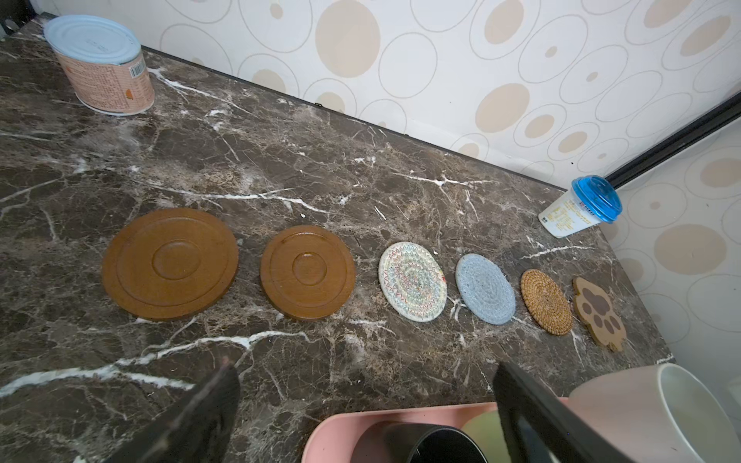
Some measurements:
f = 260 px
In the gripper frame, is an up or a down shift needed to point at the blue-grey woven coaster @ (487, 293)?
down
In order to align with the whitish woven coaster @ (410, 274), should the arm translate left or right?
right
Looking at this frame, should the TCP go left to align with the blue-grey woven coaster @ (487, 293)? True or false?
false
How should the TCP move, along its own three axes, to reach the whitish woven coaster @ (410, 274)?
right 2.3 inches, down 4.8 inches and forward 9.1 inches
